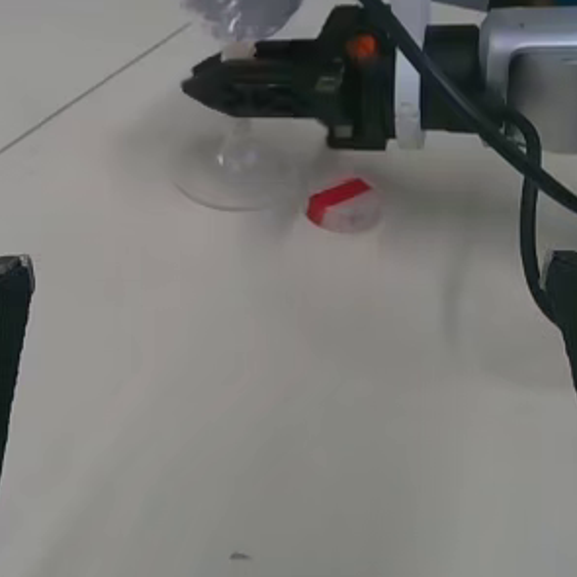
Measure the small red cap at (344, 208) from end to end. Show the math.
Real size ~ 2.7 cm
Opposite edges: (332, 184), (355, 231)
Apparent size = sqrt((355 - 332)**2 + (231 - 184)**2) = 52 px
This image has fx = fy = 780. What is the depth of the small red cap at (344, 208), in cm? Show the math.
Depth = focal length * real size / apparent size = 780 * 2.7 / 52 = 40.5 cm
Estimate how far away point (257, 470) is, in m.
0.267
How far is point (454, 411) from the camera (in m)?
0.290
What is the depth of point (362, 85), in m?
0.325
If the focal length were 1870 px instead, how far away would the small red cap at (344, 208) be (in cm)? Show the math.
Depth = focal length * real size / apparent size = 1870 * 2.7 / 52 = 97.1 cm
